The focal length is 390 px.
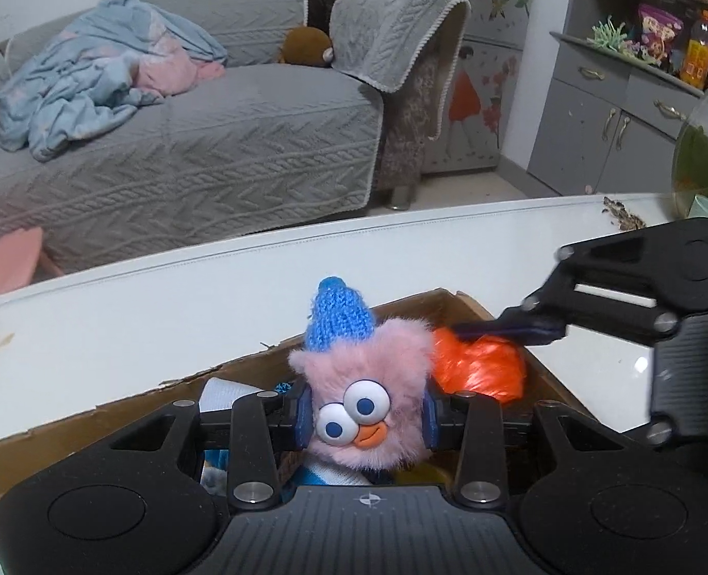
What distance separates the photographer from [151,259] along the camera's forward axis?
28.9 centimetres

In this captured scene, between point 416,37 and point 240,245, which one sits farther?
point 416,37

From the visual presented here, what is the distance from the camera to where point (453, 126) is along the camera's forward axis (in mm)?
1354

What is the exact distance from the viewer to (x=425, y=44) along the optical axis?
88.7 cm

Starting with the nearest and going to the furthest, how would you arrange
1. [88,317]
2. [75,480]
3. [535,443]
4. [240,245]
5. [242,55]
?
[75,480], [535,443], [88,317], [240,245], [242,55]

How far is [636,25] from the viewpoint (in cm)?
80.3

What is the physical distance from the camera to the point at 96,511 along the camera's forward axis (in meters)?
0.045

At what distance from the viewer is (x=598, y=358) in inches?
9.64

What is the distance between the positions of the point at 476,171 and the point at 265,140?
40.72 inches

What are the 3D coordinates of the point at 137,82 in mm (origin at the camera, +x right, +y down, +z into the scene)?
(-602, -564, 837)

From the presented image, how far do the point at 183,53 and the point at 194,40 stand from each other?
9.6 cm

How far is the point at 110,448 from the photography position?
0.067 metres

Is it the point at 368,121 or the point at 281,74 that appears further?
the point at 281,74

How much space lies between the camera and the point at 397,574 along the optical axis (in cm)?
3.9

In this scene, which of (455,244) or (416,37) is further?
(416,37)

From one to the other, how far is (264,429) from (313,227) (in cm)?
26.4

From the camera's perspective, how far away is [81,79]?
71.5 cm

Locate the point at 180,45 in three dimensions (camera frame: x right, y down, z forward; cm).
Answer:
(-58.4, -79.9, 100.4)

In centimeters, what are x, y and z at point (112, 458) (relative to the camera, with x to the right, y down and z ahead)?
(-5.0, 3.5, 6.2)

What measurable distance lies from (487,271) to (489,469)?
0.857ft

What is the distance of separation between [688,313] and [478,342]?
94 mm

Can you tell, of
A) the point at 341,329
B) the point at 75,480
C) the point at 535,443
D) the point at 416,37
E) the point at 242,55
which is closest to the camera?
the point at 75,480

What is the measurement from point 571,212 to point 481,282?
0.211m
